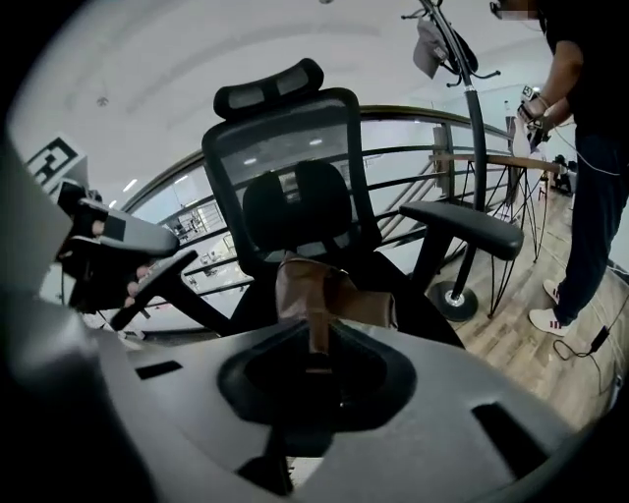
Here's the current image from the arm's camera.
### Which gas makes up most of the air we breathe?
Nitrogen.

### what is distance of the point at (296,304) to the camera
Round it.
0.24 metres

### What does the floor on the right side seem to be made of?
It looks like wood or wood-style planks.

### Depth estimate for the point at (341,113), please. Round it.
0.35 metres

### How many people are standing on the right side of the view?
There is one person standing there.

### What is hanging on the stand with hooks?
A cap.

